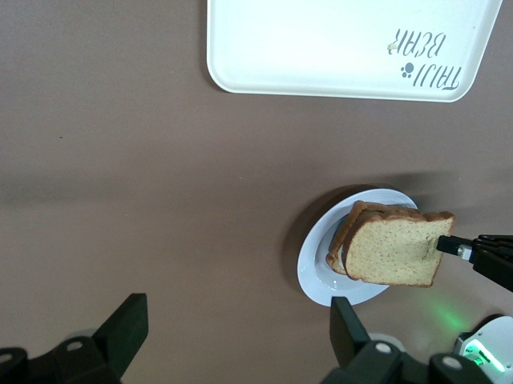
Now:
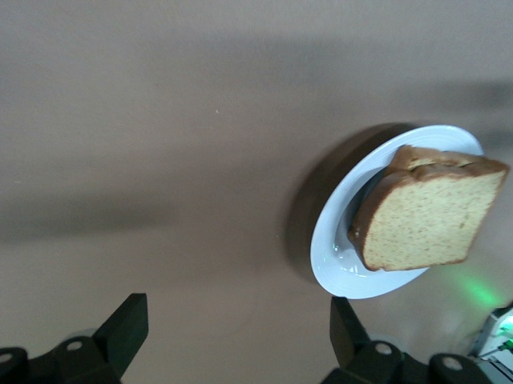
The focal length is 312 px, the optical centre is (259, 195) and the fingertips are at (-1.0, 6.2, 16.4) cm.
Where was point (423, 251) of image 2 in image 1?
[393, 272]
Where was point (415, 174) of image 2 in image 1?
[383, 214]
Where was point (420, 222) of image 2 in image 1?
[388, 249]
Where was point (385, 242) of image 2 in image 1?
[361, 260]
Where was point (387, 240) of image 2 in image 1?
[363, 258]
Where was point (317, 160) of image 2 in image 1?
[303, 206]
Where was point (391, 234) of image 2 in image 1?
[366, 255]
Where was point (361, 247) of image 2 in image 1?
[344, 260]
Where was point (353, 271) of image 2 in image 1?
[332, 286]
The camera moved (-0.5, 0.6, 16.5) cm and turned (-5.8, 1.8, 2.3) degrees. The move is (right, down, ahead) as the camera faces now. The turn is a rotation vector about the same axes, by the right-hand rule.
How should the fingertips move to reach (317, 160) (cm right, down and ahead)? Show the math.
Same point in image 1: (303, 206)
Lens distortion: small
Corrected for the turn = (303, 206) rotated by (5.8, -1.8, -2.3) degrees = (293, 173)
Shift in x = 293 - 317 = -24 px
Pixels from centre = 293 - 259 = 34 px
Depth = (focal length * move right - pixels from centre * move ahead) / shift = (312 * (-0.5) - 34 * 16.5) / (-24) = (-156 - 561) / (-24) = -717 / (-24) = 29.9 cm
Right of the camera = (x - centre x) * depth / focal length = (317 - 259) * 29.9 / 312 = 5.6 cm
Down from the camera = (y - centre y) * depth / focal length = (160 - 195) * 29.9 / 312 = -3.4 cm
From the fingertips = (right, down, depth) - fingertips = (5.6, -3.4, 29.9) - (-1.0, 6.2, 16.4) = (6.6, -9.6, 13.5) cm
Between the fingers? no
